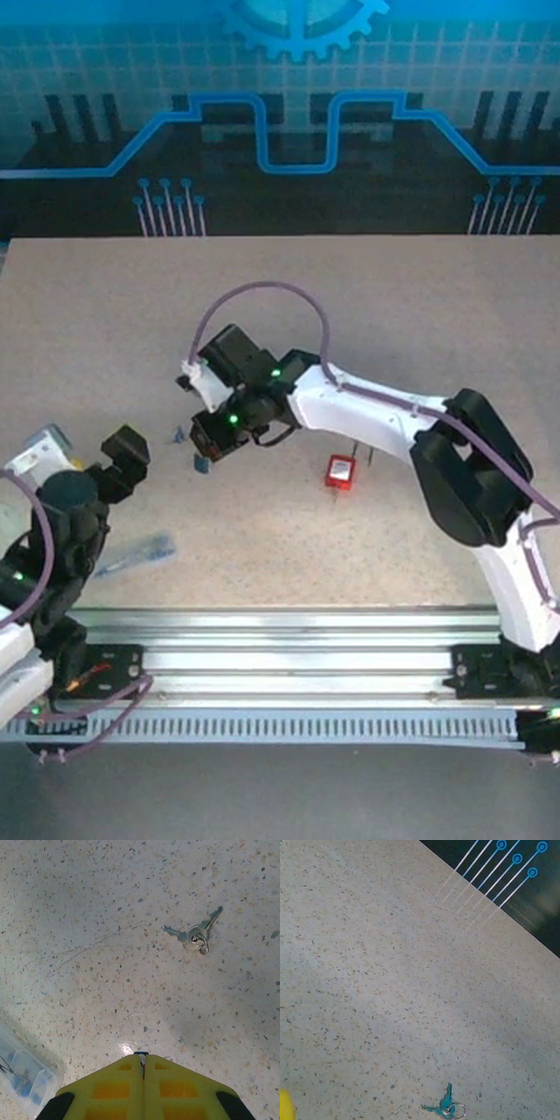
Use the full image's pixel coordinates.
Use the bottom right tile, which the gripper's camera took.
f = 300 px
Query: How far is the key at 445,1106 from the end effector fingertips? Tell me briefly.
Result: Something like 17.6 cm.
